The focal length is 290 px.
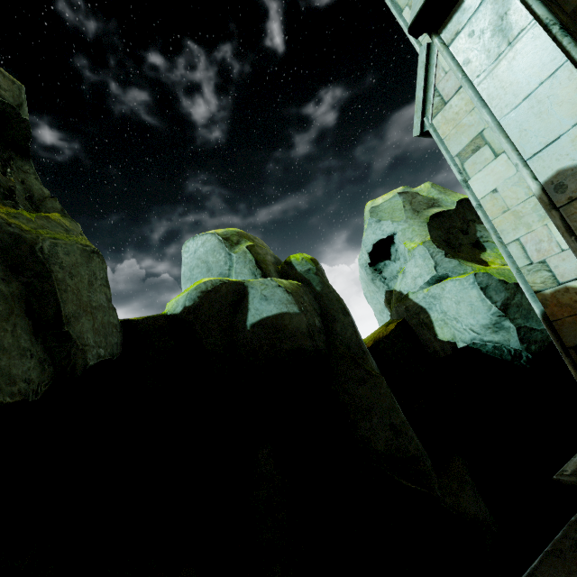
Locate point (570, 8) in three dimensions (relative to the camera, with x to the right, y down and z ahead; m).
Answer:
(2.76, -2.74, 2.83)

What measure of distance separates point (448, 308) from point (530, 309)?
131 cm

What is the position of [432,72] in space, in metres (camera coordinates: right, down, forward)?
(2.47, -3.71, 4.95)

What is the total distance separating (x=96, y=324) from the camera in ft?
11.9

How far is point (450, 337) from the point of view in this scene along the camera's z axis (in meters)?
5.79

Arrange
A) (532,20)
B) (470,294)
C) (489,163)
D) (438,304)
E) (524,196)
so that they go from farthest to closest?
(438,304)
(470,294)
(489,163)
(524,196)
(532,20)

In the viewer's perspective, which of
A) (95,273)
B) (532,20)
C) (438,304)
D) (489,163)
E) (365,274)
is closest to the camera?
(532,20)

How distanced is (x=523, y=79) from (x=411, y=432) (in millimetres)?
4759

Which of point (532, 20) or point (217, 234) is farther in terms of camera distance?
point (217, 234)

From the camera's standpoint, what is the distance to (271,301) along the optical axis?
16.1 ft

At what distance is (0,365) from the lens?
244 centimetres

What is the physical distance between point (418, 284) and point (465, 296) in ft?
3.35

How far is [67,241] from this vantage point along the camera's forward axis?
3.45 metres

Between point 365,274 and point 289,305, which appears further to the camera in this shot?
point 365,274

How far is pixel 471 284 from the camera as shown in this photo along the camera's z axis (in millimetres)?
5531

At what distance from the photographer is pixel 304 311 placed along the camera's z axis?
4812 mm

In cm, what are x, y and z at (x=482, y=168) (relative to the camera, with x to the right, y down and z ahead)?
(305, -189, 453)

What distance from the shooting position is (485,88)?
10.3ft

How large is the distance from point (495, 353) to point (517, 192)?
9.83 ft

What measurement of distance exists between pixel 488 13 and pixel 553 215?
2209mm

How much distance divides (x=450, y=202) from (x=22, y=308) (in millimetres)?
8881

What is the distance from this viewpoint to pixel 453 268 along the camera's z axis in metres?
6.07

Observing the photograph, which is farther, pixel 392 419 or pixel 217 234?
pixel 217 234
